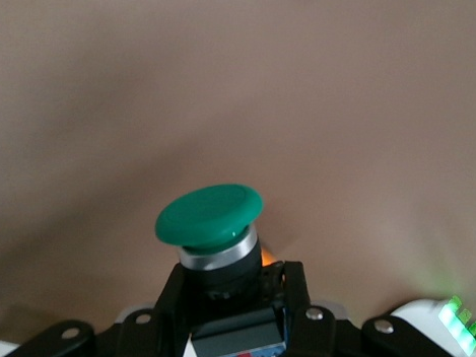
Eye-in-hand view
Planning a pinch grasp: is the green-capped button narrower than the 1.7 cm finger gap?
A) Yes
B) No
B) No
